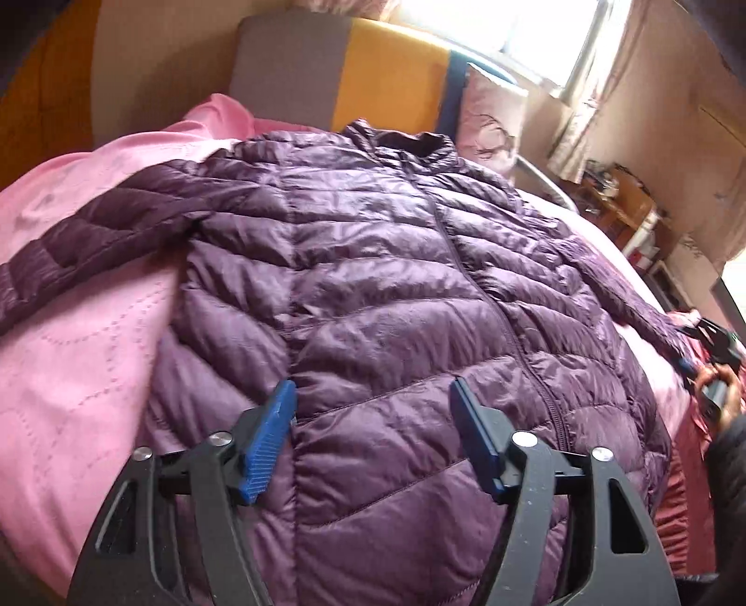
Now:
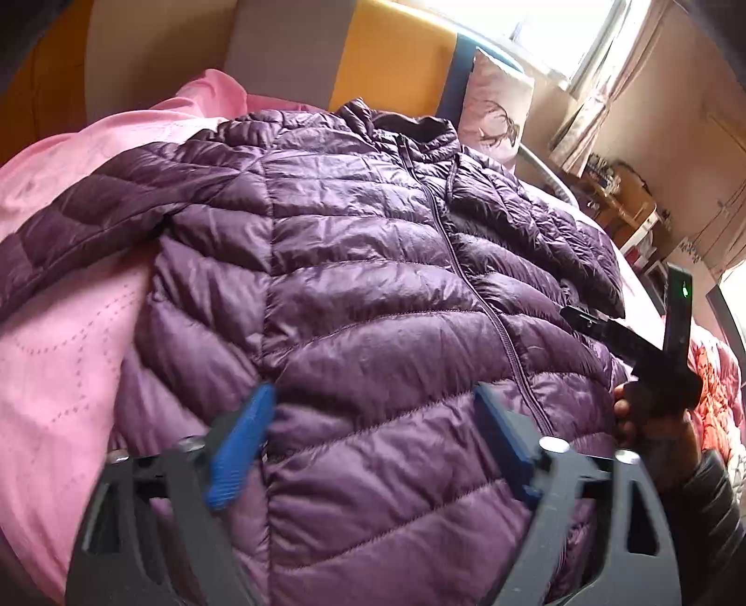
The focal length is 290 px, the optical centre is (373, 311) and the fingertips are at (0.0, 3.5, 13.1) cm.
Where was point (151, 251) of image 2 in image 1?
[182, 252]
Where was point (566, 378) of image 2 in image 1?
[562, 358]
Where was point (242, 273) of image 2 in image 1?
[269, 267]
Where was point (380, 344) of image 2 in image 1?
[394, 322]
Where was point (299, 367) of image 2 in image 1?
[323, 339]
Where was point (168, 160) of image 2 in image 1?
[190, 175]
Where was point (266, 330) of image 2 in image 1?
[293, 311]
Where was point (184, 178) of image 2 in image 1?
[209, 189]
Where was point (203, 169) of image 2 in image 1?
[226, 182]
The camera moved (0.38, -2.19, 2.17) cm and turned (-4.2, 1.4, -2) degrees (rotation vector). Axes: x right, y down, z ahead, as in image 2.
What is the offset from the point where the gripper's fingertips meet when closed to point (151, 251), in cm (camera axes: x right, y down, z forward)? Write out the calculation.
Same point in image 1: (182, 252)
Lens distortion: significant, but it mostly cancels in the depth
Without the rotation = (182, 252) rotated by (4.2, -1.4, 2) degrees = (171, 221)
Parallax in y = 221 − 251 = -30 px
Pixels from centre = 221 − 311 = -90 px
Depth = (focal length × move down − pixels from centre × move ahead) ÷ parallax = (290 × (-2.19) − (-90) × 2.17) ÷ (-30) = (-635.1 − (-195.3)) ÷ (-30) = -439.8 ÷ (-30) = 14.7 cm
Right of the camera ≈ -14.8 cm
Down from the camera ≈ -4.0 cm
From the fingertips = (right, down, depth) − fingertips = (-14.8, -4.0, 14.7) − (0.0, 3.5, 13.1) = (-14.8, -7.5, 1.6) cm
Between the fingers? no
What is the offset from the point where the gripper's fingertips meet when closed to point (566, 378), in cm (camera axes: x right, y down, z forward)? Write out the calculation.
Same point in image 1: (562, 358)
Lens distortion: too large to triangulate
Estimated depth ≈ 16.2 cm
Right of the camera ≈ 13.2 cm
Down from the camera ≈ 4.6 cm
From the fingertips = (right, down, depth) − fingertips = (13.2, 4.6, 16.2) − (0.0, 3.5, 13.1) = (13.2, 1.1, 3.1) cm
Between the fingers? no
